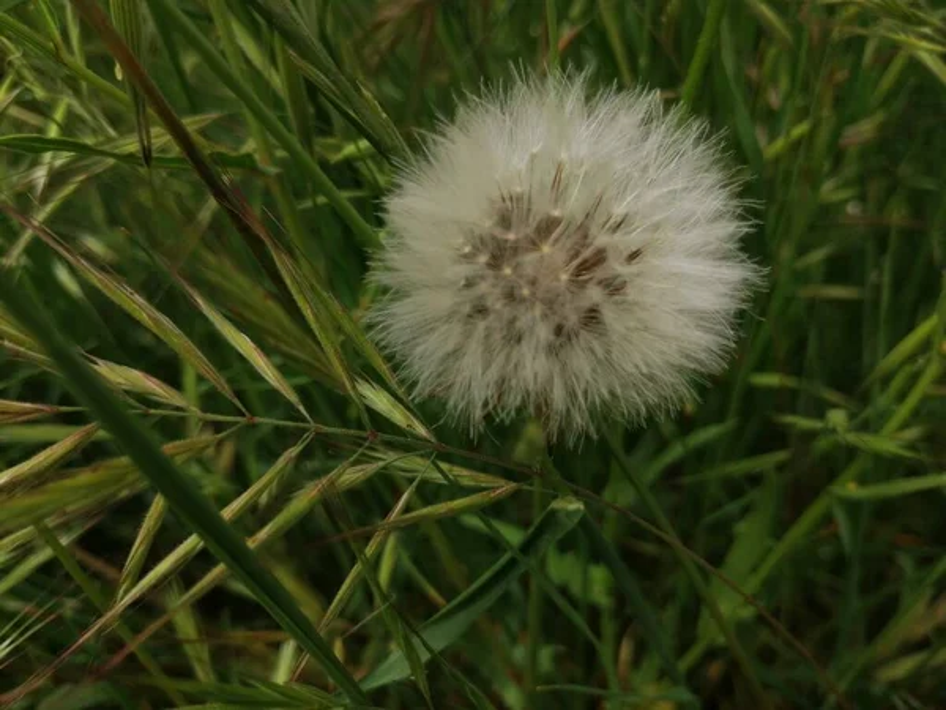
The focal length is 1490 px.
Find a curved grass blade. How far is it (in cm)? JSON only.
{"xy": [481, 592], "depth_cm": 17.1}
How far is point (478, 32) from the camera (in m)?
0.220
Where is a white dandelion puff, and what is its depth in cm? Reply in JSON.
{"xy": [563, 257], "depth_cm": 17.4}
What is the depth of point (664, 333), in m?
0.173
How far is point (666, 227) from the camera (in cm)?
17.6
